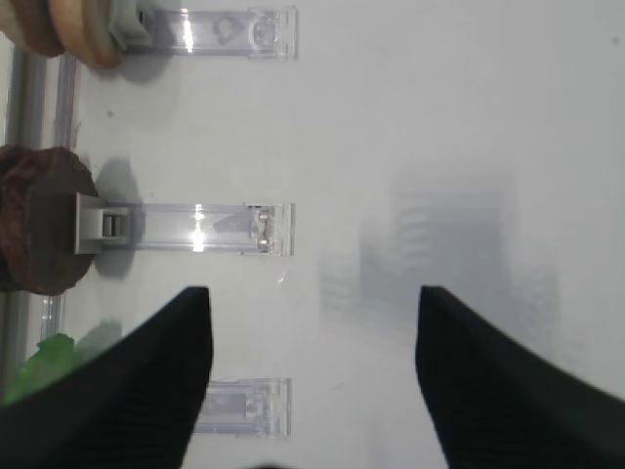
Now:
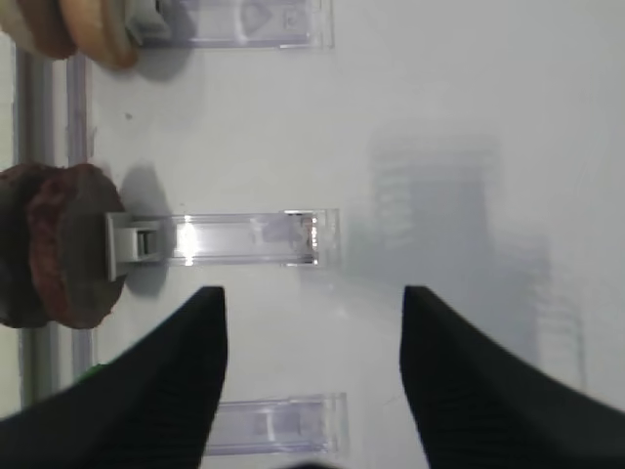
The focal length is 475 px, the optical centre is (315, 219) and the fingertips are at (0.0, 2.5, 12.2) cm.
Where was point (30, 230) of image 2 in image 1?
[2, 198]
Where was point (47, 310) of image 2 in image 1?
[11, 271]
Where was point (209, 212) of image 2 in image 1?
[177, 202]
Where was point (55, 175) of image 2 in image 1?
[33, 154]
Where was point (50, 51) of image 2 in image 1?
[39, 48]
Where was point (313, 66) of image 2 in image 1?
[278, 74]
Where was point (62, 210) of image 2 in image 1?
[32, 182]
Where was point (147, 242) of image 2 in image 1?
[115, 225]
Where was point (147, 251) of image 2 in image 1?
[115, 233]
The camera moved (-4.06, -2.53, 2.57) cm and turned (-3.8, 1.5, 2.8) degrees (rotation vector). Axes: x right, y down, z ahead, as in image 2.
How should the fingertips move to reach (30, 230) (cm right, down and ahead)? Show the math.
In image 1: (2, 198)
Lens distortion: small
With the camera's turn undone = (2, 198) rotated by (3.8, -1.5, -2.8) degrees = (-19, 182)
Parallax in x = -19 - 30 = -49 px
Pixels from centre = -19 - 315 = -334 px
Depth = (focal length * move right - pixels from centre * move ahead) / parallax = (475 * (-4.06) - (-334) * 2.57) / (-49) = (-1928.5 - (-858.38)) / (-49) = -1070.12 / (-49) = 21.8 cm
Right of the camera: about -12.9 cm
Down from the camera: about 0.5 cm
From the fingertips = (right, down, depth) - fingertips = (-12.9, 0.5, 21.8) - (0.0, 2.5, 12.2) = (-12.9, -2.0, 9.6) cm
Would the fingertips close on that exact spot? no
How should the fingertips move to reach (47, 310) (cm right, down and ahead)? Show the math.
In image 1: (11, 271)
Lens distortion: small
With the camera's turn undone = (11, 271) rotated by (3.8, -1.5, -2.8) degrees = (-3, 255)
Parallax in y = 255 - 310 = -55 px
Pixels from centre = 255 - 219 = 36 px
Depth = (focal length * move down - pixels from centre * move ahead) / parallax = (475 * (-2.53) - 36 * 2.57) / (-55) = (-1201.75 - 92.52) / (-55) = -1294.27 / (-55) = 23.5 cm
Right of the camera: about -13.1 cm
Down from the camera: about 4.4 cm
From the fingertips = (right, down, depth) - fingertips = (-13.1, 4.4, 23.5) - (0.0, 2.5, 12.2) = (-13.1, 1.9, 11.3) cm
Would the fingertips close on that exact spot? no
